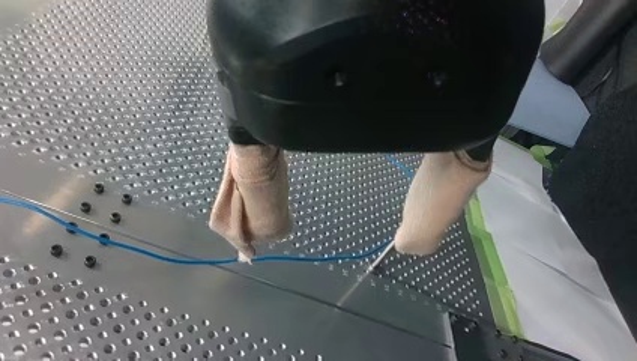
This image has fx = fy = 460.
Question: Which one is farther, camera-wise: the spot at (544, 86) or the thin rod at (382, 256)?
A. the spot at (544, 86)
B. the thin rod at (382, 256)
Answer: A. the spot at (544, 86)

